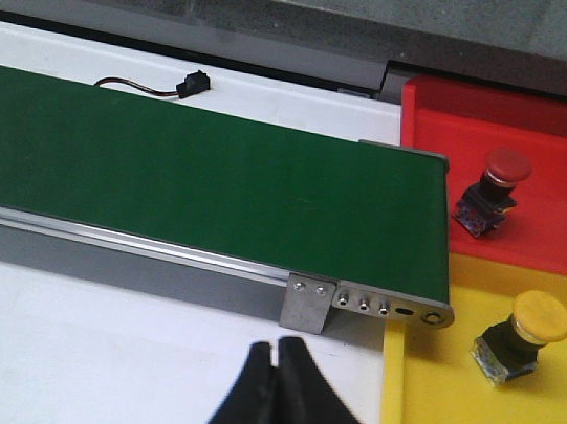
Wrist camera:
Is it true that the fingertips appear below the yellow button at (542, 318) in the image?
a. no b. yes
b. yes

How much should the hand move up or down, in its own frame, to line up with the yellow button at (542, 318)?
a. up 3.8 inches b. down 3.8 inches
b. down 3.8 inches

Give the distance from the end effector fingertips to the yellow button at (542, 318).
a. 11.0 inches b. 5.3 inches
a. 11.0 inches

